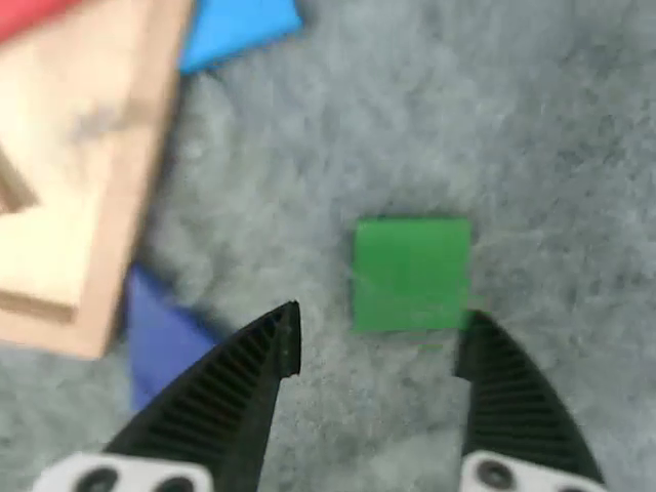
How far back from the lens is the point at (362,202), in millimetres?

147 millimetres

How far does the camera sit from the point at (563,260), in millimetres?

158 millimetres

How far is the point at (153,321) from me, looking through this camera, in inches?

5.6 inches

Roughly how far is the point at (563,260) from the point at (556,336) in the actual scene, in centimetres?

2.8 centimetres

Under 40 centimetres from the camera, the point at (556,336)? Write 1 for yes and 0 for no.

1

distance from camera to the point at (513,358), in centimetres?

10.3 centimetres

